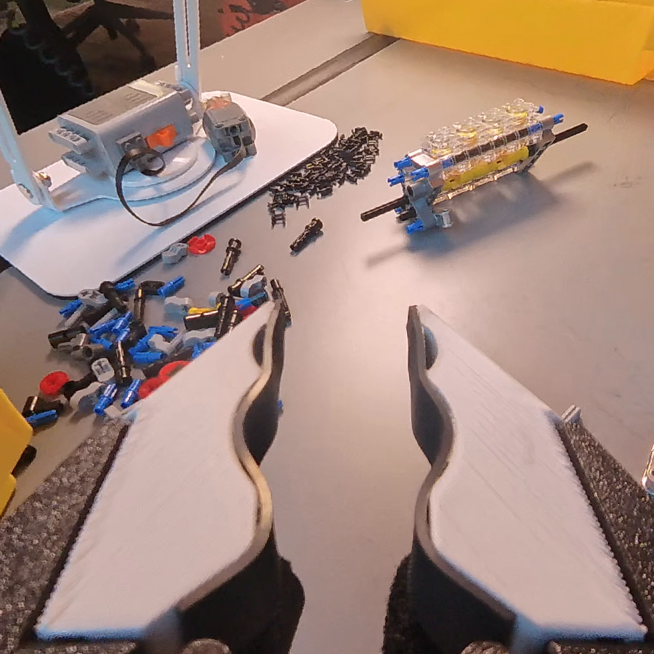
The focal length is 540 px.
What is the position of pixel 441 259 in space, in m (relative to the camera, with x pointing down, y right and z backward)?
(-0.034, 0.061, -0.282)

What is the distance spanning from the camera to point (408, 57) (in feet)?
1.587

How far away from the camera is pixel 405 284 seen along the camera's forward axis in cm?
27.2

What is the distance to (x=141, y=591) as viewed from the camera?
6.6cm

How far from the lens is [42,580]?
0.068 meters

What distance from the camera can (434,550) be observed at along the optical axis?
0.069 m

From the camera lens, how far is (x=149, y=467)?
0.279ft

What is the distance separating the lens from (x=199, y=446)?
0.090 metres

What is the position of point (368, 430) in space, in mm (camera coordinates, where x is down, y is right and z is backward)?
(43, 18, -213)

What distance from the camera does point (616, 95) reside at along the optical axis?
37.9 centimetres

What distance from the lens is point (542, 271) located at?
26.4 cm
